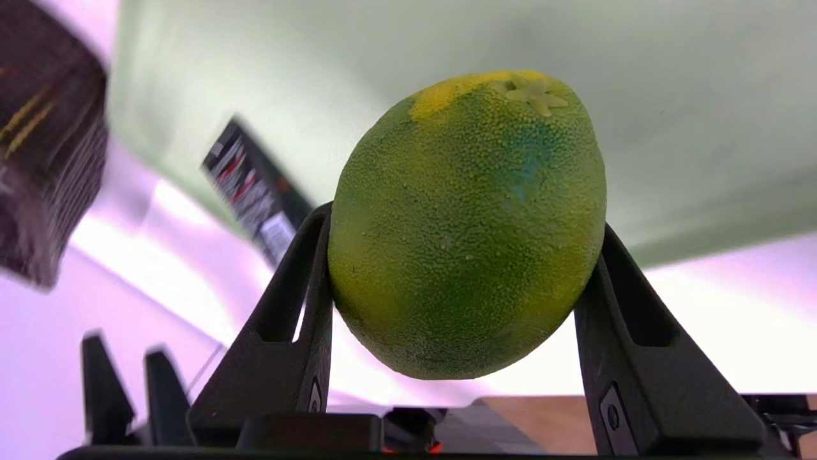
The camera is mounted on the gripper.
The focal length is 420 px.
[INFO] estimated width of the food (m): 0.060
